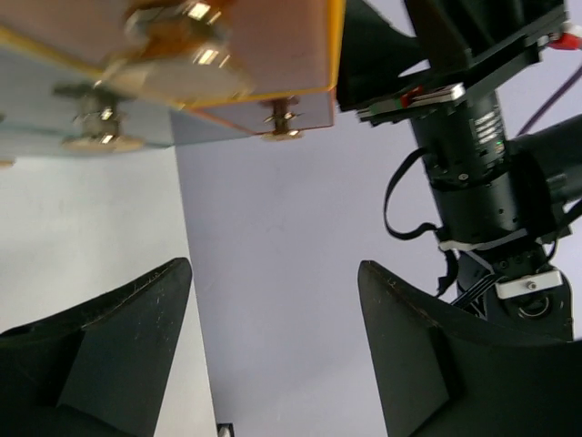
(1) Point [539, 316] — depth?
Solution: It's about 24.1 centimetres away.
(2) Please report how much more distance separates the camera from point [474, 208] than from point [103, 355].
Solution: Looks like 16.1 centimetres.
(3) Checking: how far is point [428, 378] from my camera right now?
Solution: Roughly 7.5 centimetres from the viewpoint.
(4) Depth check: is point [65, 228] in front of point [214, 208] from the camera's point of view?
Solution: yes
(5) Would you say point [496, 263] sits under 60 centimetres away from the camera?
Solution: yes
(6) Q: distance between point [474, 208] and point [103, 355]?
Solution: Approximately 23.8 centimetres.
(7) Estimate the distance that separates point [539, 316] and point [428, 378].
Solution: It comes to 22.2 centimetres.
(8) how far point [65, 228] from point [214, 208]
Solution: Roughly 31.5 centimetres in a straight line.
